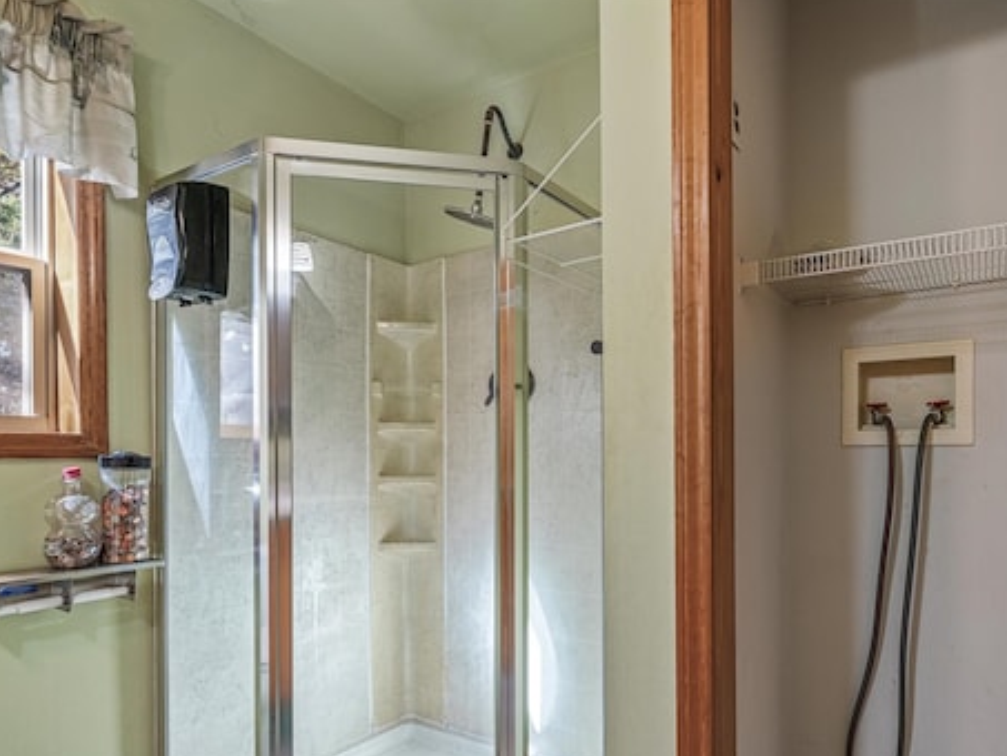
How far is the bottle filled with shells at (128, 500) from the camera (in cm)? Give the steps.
Edges: (124, 451), (124, 563)
True size: about 29.9 cm
Size in pixels = 563 - 451 = 112 px
Focal length: about 610 px
Depth = focal length * true size / size in pixels = 610 * 29.9 / 112 = 162.8 cm
